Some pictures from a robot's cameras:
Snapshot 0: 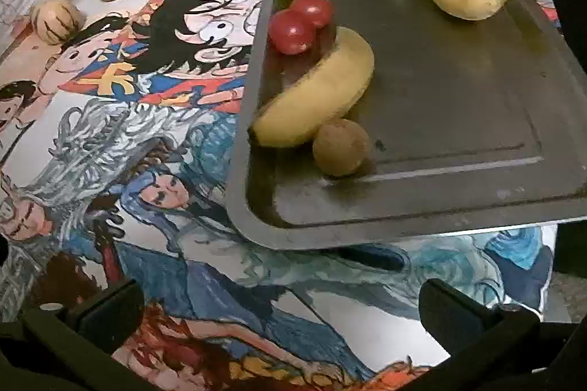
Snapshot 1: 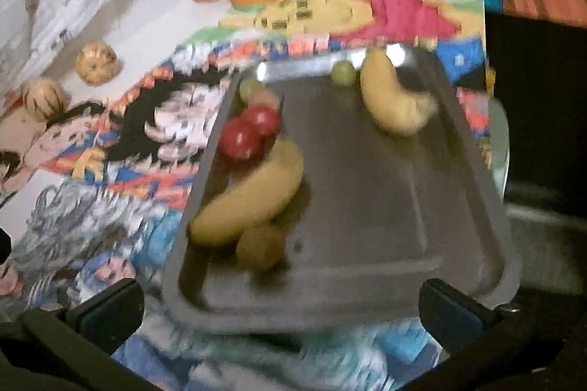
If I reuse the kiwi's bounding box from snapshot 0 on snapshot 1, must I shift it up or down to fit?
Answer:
down
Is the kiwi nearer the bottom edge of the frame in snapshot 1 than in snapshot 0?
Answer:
yes
